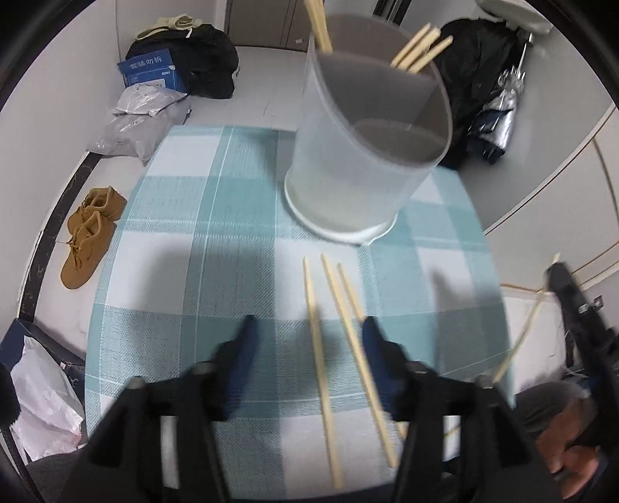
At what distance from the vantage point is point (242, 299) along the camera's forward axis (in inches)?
6.88

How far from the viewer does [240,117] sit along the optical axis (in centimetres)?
91.3

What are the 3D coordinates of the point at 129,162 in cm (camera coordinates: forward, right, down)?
(68.4, -71.7, -40.4)

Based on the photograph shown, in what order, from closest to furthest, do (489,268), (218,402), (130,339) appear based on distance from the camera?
(218,402)
(130,339)
(489,268)

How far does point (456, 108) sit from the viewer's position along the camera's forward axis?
31.5 cm

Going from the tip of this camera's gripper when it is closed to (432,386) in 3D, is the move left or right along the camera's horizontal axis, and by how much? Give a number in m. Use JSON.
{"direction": "right", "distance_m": 0.041}

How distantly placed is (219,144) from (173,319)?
201 mm

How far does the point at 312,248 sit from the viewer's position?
0.678 ft

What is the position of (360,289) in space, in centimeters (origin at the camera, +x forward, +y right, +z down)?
(19.9, 4.4, 2.2)

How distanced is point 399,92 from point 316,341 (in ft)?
0.655

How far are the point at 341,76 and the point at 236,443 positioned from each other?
257 mm

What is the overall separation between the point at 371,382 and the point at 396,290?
85 mm

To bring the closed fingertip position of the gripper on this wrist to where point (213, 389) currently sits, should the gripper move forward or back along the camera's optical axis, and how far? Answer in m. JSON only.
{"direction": "back", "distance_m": 0.064}

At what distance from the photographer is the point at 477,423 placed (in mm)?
47

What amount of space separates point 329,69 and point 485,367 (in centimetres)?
30.2

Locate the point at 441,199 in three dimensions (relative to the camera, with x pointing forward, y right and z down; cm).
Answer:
(28.1, 18.1, -8.8)

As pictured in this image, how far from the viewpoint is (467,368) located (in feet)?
0.604

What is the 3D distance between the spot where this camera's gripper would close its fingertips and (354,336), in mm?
64

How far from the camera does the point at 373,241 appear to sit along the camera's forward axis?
0.225m

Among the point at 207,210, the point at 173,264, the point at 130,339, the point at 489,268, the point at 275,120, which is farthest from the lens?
the point at 275,120

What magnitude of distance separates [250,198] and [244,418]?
187mm

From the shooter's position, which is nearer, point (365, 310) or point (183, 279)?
point (183, 279)

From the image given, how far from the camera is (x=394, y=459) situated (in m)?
0.136

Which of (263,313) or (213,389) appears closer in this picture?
(213,389)

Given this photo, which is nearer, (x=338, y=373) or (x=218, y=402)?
(x=218, y=402)

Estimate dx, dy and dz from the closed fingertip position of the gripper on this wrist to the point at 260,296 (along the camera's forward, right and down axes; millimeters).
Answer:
(48, -37, -10)

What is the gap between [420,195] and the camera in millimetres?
273
